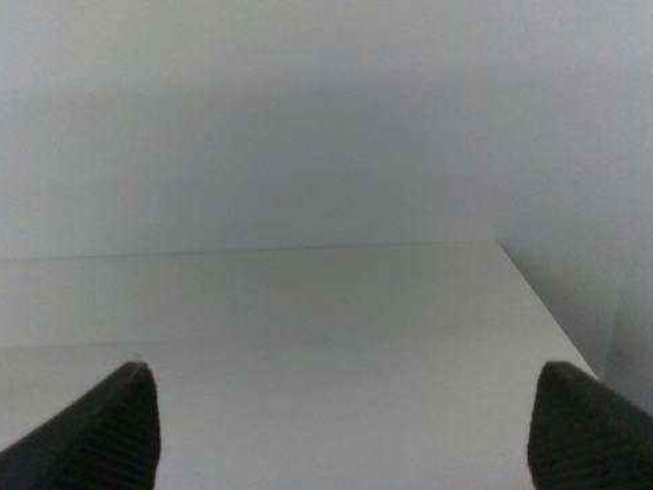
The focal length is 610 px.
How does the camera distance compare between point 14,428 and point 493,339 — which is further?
point 493,339

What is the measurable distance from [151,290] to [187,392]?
172 millimetres

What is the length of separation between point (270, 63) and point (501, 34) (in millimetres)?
216

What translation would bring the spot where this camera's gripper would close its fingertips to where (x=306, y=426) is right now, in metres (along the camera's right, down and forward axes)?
(-0.016, 0.084, 0.276)

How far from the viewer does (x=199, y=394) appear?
426mm

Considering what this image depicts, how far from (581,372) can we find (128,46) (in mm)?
546

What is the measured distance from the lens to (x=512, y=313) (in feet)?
1.706

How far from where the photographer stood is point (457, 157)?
2.047 ft

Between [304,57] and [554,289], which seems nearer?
[304,57]

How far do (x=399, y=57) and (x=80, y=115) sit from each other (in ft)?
1.016

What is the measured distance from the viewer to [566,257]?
0.677 metres

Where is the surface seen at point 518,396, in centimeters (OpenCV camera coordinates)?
(12.9, 10.2, 42.0)

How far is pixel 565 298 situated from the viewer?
697 millimetres

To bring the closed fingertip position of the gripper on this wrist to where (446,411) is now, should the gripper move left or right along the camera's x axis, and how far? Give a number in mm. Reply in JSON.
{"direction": "right", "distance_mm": 76}

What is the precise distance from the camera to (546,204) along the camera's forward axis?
64.9cm

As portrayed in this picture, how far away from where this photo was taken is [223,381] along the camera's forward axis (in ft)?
1.442

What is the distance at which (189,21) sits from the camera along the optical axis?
1.832 ft

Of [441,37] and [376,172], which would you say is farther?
[376,172]

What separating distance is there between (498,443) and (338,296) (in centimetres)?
21.3

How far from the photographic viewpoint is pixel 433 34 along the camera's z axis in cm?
57.4

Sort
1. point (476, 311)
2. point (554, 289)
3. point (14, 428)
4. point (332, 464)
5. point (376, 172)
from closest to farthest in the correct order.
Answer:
point (332, 464)
point (14, 428)
point (476, 311)
point (376, 172)
point (554, 289)

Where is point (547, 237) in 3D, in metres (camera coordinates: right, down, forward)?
(0.235, -0.008, 0.665)

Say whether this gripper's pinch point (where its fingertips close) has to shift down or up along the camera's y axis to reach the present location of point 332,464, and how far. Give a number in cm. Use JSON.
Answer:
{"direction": "down", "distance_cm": 9.7}

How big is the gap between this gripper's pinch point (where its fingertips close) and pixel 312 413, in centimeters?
29.8

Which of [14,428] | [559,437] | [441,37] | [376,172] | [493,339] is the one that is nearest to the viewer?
[559,437]

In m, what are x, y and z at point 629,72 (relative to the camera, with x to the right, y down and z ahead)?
(0.287, -0.163, 0.598)

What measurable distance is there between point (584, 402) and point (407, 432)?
0.303 meters
